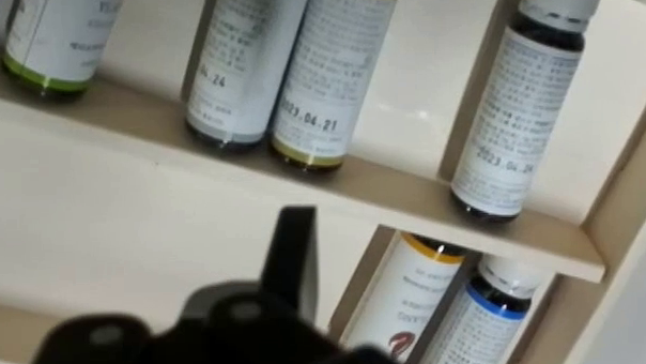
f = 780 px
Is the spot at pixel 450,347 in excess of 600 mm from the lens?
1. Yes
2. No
2
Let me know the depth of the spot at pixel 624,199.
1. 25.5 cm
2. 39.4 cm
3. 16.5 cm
1
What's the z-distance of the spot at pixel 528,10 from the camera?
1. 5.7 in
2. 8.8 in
2
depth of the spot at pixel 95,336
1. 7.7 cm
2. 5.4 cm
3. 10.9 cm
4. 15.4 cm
3
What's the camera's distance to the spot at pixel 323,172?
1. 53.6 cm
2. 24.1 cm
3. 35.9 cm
2
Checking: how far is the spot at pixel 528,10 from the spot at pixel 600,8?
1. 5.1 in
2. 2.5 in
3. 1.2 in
3
